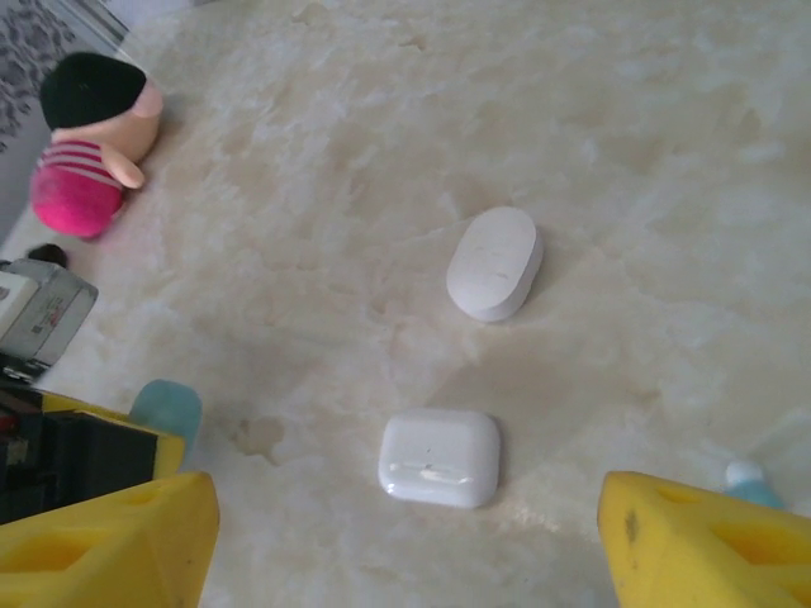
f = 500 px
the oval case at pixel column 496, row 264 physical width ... 4.2 cm
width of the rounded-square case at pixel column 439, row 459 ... 5.9 cm
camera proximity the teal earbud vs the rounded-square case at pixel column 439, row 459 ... The teal earbud
